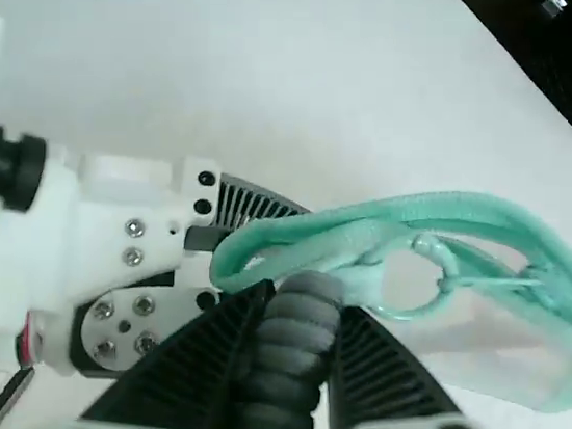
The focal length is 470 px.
Based on this photo, what's the distance between the point at [204, 405] and the point at [258, 56]? In cm, please. Round it. Tell me briefly. About 34 centimeters apart.
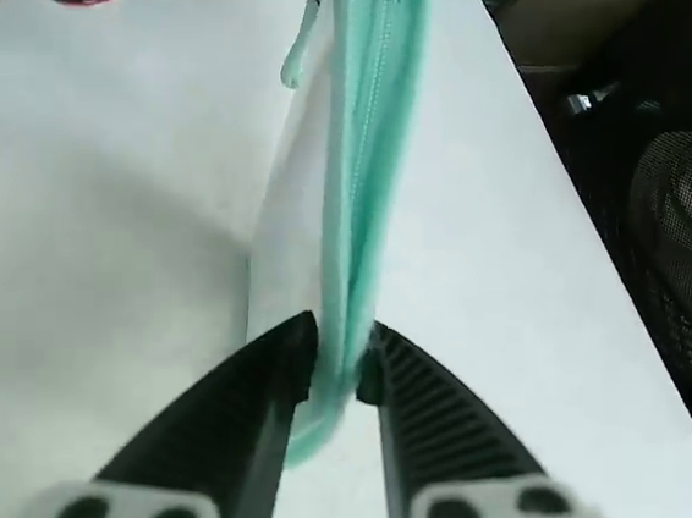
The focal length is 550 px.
Based on this photo, what's the distance between the point at [190, 453] and the point at [95, 241]? In cm, please. Round it. Tell me briefly. About 21 centimeters apart.
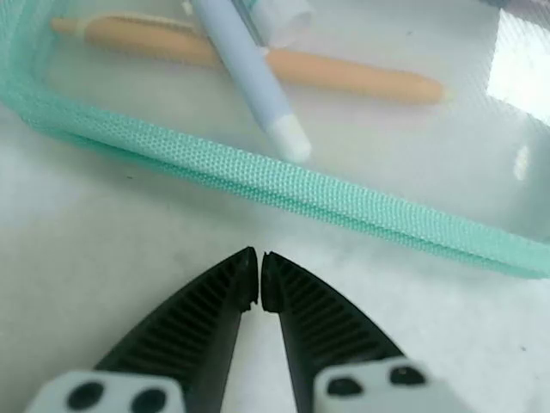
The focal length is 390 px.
Based on this photo, what's the distance between the point at [378, 401] and the point at [456, 274]? In cm, please. Round it. Tell me briefly. About 11 centimeters apart.
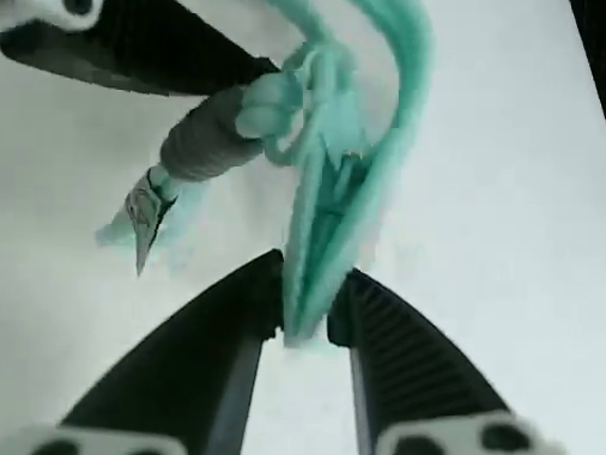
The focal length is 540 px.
Based on this photo, what's the distance between the point at [388, 343] and the point at [516, 116]? In cm, please. Round it. Tell me briefly. About 34 centimeters apart.
